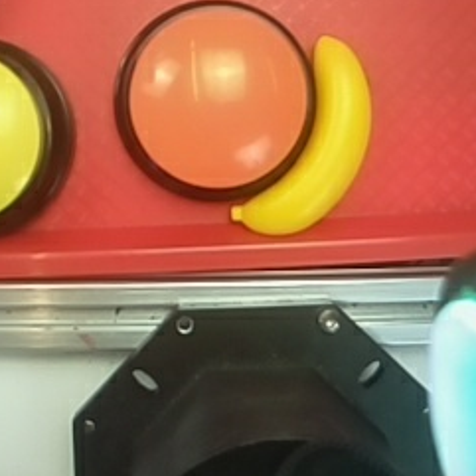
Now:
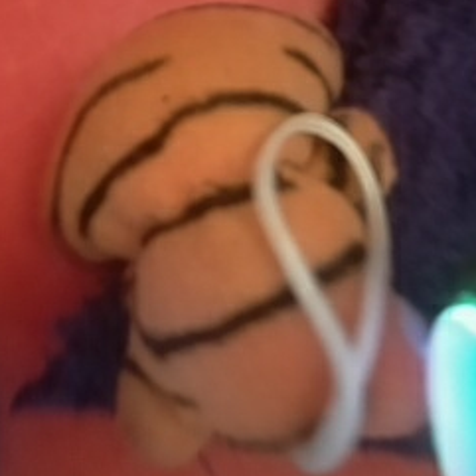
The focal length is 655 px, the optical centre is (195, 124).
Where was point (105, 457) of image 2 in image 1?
out of view
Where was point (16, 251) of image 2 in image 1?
out of view
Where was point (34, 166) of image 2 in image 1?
out of view
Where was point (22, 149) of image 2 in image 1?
out of view
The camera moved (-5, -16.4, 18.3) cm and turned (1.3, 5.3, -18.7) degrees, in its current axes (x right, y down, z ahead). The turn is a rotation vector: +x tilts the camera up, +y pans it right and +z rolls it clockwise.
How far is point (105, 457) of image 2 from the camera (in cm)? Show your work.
Same point in image 1: out of view, so can't triangulate
Estimated depth ≈ 10.7 cm
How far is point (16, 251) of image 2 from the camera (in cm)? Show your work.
Same point in image 1: out of view, so can't triangulate
Estimated depth ≈ 10.8 cm
